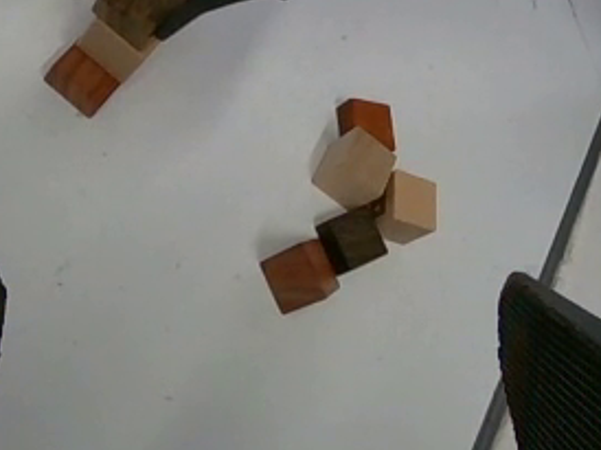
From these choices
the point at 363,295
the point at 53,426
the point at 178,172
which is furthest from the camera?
the point at 363,295

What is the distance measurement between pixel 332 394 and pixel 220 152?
0.455 feet

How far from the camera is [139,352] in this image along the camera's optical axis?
39.9 centimetres

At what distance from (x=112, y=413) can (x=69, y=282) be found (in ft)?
0.204

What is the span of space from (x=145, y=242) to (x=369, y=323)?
0.135m

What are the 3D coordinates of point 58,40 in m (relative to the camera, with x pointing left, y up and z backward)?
(0.121, 0.092, -0.421)

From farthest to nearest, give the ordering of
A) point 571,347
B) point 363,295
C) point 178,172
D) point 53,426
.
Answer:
1. point 363,295
2. point 178,172
3. point 53,426
4. point 571,347

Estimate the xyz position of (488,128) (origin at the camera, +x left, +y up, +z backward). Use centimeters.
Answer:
(-12.5, 6.5, -57.3)

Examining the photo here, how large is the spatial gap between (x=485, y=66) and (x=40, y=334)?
1.176ft

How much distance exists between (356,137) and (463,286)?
0.119 meters

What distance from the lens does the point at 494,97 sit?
58.6 centimetres

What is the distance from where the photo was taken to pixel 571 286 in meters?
0.565

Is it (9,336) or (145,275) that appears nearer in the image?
(9,336)

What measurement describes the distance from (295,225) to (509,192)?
0.174m

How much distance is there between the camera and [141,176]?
0.425 metres

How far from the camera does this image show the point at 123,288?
1.323 feet

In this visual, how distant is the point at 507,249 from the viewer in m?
0.550

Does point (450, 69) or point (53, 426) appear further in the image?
point (450, 69)

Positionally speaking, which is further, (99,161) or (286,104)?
(286,104)

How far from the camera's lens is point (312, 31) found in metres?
0.513

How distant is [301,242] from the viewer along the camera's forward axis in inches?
17.64

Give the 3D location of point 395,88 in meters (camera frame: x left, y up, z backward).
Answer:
(-0.060, 0.085, -0.537)

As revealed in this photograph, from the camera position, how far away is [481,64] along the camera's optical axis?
589 millimetres
